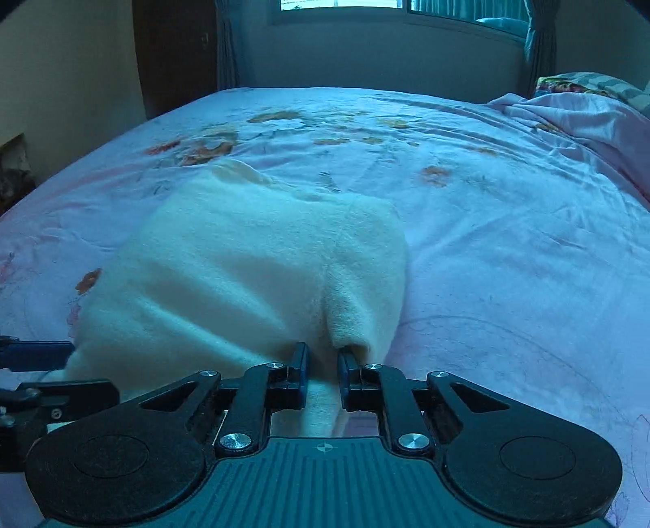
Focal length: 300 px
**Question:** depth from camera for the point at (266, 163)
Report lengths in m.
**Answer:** 0.386 m, roughly.

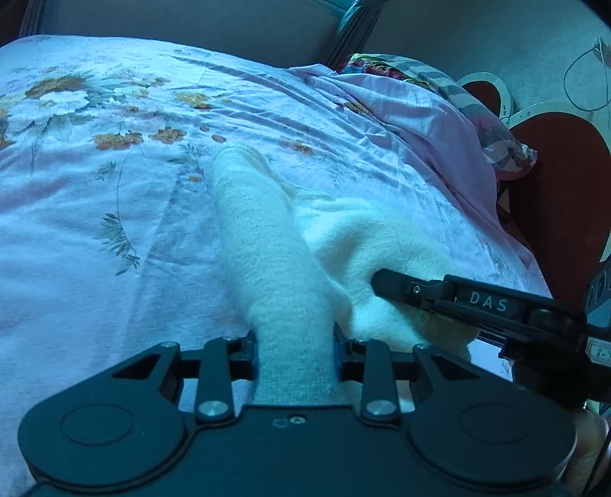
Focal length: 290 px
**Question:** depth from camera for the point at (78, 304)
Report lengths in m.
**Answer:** 0.140 m, roughly.

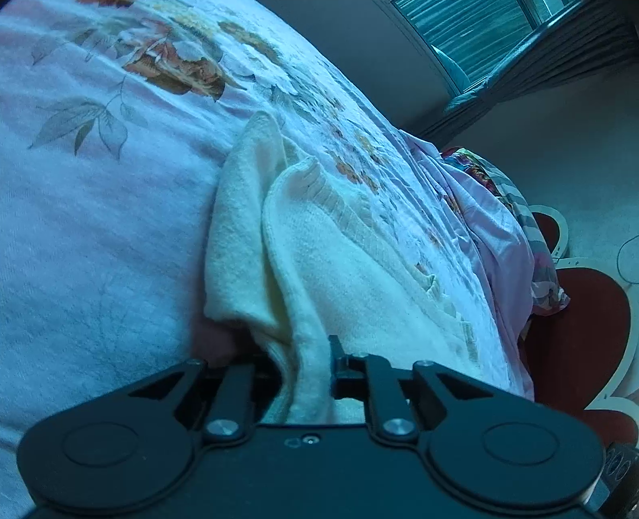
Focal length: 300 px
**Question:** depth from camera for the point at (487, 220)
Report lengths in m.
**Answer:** 0.820 m, roughly.

